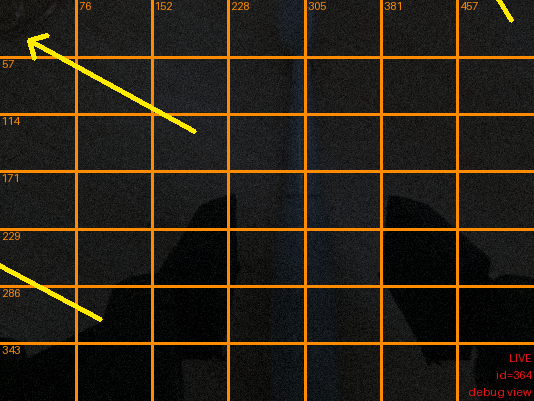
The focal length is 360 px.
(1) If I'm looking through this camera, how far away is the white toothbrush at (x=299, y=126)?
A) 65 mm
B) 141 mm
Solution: B
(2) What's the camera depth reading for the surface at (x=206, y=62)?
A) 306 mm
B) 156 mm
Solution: B
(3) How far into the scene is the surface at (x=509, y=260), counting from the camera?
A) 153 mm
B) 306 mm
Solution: A
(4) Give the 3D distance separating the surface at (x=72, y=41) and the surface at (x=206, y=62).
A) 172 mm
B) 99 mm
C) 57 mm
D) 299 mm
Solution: C
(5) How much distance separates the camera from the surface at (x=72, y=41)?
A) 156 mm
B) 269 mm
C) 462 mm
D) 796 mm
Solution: A
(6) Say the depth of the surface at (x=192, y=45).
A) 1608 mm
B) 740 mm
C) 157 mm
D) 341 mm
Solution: C
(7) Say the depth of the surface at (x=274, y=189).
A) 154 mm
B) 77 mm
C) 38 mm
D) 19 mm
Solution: A
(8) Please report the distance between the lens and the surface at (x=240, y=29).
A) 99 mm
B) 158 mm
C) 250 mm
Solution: B
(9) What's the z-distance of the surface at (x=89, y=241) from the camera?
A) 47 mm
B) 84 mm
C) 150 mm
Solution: C
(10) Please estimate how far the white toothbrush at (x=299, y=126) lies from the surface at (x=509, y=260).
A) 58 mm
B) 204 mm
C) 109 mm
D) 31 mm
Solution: C
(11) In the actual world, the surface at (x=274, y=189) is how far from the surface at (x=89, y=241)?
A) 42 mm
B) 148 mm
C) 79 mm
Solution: C
